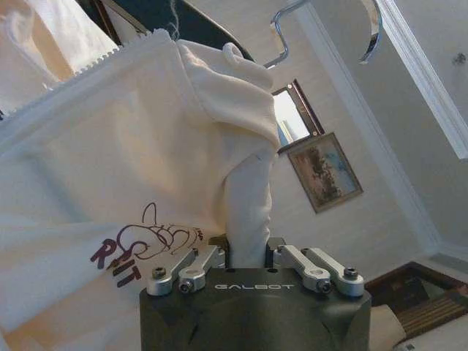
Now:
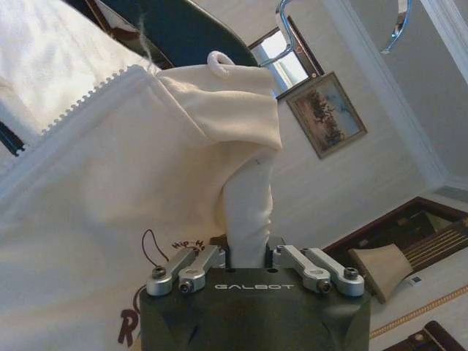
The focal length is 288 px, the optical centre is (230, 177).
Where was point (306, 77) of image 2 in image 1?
[308, 134]
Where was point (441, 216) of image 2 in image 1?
[435, 283]
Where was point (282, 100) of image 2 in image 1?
[284, 153]
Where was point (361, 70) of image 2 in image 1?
[359, 134]
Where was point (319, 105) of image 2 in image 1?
[318, 161]
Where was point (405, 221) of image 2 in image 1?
[399, 286]
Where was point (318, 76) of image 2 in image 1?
[319, 134]
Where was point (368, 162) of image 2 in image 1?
[364, 221]
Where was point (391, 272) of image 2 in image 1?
[383, 334]
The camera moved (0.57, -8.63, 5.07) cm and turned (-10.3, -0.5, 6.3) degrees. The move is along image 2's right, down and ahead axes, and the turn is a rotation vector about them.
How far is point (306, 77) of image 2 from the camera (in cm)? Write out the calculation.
In image 1: (308, 134)
Lens distortion: small
Without the rotation = (308, 134) rotated by (10.3, 0.5, -6.3) degrees = (306, 70)
Shift in y = 70 - 77 = -7 px, too small to triangulate
Estimated depth ≈ 325.5 cm
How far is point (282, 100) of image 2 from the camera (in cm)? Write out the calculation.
In image 1: (284, 153)
Lens distortion: small
Without the rotation = (284, 153) rotated by (10.3, 0.5, -6.3) degrees = (283, 93)
Shift in y = 93 - 100 = -7 px, too small to triangulate
Estimated depth ≈ 329.4 cm
